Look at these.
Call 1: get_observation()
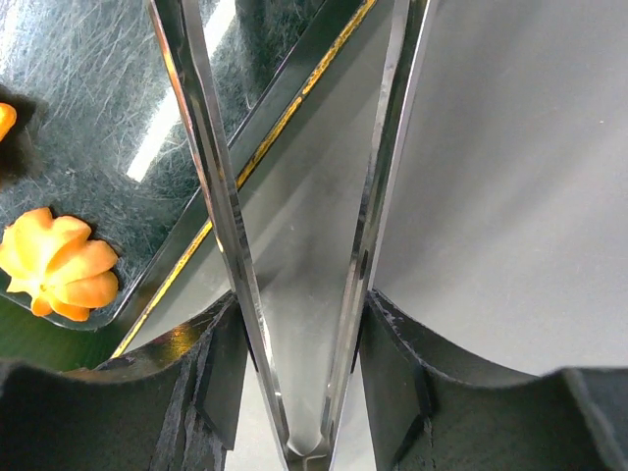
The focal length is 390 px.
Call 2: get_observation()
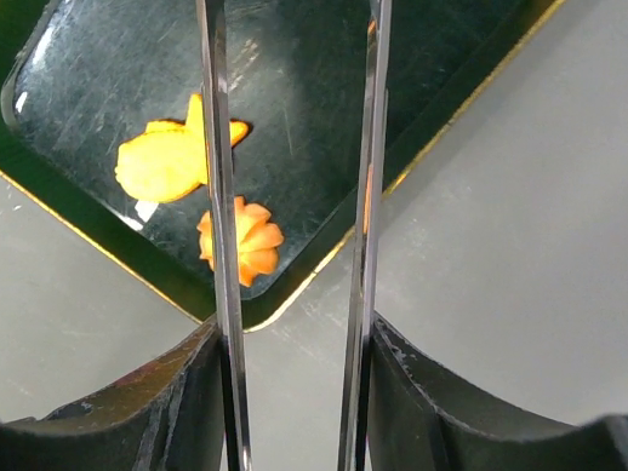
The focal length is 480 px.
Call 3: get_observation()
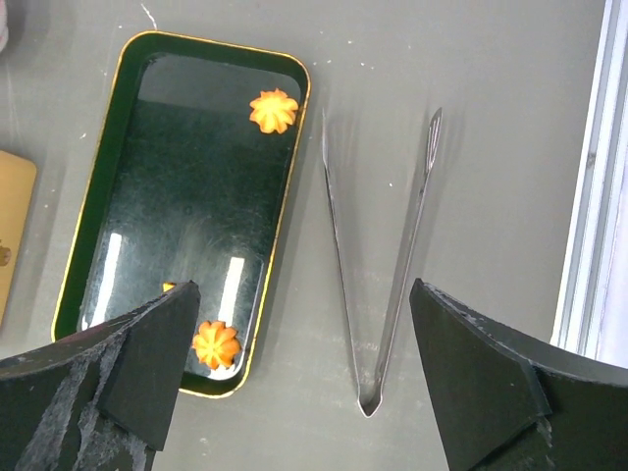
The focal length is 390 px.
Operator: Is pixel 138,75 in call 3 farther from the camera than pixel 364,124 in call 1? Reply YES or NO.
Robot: YES
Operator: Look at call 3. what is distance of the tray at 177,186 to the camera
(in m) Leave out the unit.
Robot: 0.364
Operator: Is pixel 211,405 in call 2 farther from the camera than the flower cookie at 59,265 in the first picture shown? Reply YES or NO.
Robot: NO
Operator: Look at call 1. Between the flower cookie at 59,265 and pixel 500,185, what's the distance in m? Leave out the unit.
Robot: 0.156
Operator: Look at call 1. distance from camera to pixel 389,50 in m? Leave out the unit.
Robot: 0.115
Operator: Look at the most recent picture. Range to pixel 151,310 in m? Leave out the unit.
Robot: 0.108
